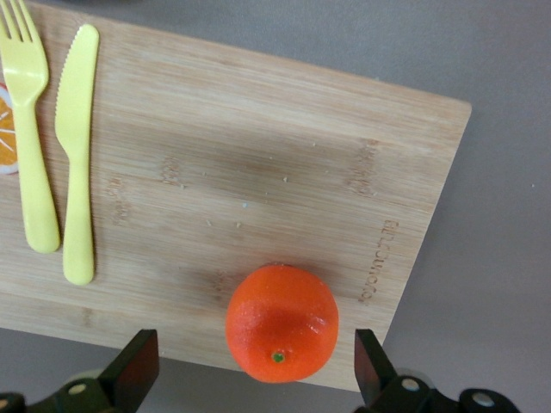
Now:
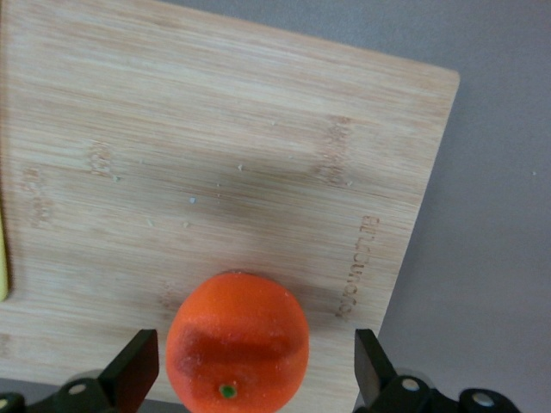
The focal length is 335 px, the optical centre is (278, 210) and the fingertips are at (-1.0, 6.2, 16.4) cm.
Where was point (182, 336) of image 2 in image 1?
[241, 315]
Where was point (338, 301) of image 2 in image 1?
[361, 289]
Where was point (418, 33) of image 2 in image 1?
[439, 70]
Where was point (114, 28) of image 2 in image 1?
[187, 67]
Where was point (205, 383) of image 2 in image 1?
[259, 351]
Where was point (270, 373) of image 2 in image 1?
[310, 345]
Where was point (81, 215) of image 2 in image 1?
[153, 215]
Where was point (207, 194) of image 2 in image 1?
[256, 200]
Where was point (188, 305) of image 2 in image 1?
[243, 291]
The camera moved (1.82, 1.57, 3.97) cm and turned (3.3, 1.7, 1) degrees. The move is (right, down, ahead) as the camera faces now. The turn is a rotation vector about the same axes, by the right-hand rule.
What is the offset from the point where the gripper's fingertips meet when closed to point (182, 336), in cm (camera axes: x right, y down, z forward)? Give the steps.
Same point in image 1: (241, 315)
Lens distortion: small
Without the rotation = (241, 315) rotated by (-3.3, -1.7, -1) degrees = (232, 338)
Parallax in x = 232 - 182 = 50 px
Pixels from centre = 232 - 278 = -46 px
Depth = (focal length * move right - pixels from centre * move ahead) / parallax = (335 * 1.82 - (-46) * 3.97) / 50 = (609.7 - (-182.62)) / 50 = 792.32 / 50 = 15.8 cm
Right of the camera = (x - centre x) * depth / focal length = (182 - 278) * 15.8 / 335 = -4.5 cm
Down from the camera = (y - centre y) * depth / focal length = (336 - 210) * 15.8 / 335 = 5.9 cm
Offset = (right, down, depth) - fingertips = (-4.5, 5.9, 15.8) - (-1.0, 6.2, 16.4) = (-3.5, -0.3, -0.6) cm
If I closed now, would that point be between the fingertips? maybe
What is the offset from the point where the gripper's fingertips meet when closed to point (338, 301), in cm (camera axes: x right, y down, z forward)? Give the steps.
Same point in image 1: (361, 289)
Lens distortion: small
Without the rotation = (361, 289) rotated by (-3.3, -1.7, -1) degrees = (353, 308)
Parallax in x = 353 - 338 = 15 px
Pixels from centre = 353 - 278 = 75 px
Depth = (focal length * move right - pixels from centre * move ahead) / parallax = (335 * 1.82 - 75 * 3.97) / 15 = (609.7 - 297.75) / 15 = 311.95 / 15 = 20.8 cm
Right of the camera = (x - centre x) * depth / focal length = (338 - 278) * 20.8 / 335 = 3.7 cm
Down from the camera = (y - centre y) * depth / focal length = (301 - 210) * 20.8 / 335 = 5.7 cm
Offset = (right, down, depth) - fingertips = (3.7, 5.7, 20.8) - (-1.0, 6.2, 16.4) = (4.7, -0.5, 4.4) cm
If I closed now, would that point be between the fingertips? no
